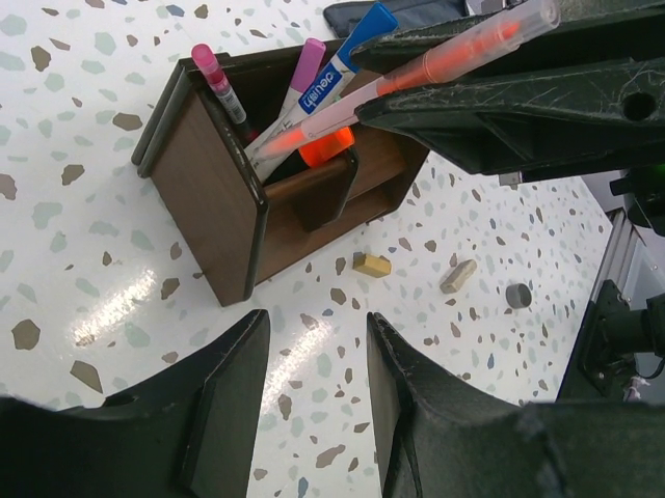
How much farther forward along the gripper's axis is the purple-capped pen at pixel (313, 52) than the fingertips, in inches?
approximately 6.4 in
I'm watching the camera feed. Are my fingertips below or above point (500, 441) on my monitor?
above
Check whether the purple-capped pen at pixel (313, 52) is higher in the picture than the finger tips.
yes
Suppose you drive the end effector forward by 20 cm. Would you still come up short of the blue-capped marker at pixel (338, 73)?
no
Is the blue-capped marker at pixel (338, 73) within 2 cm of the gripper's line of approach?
no
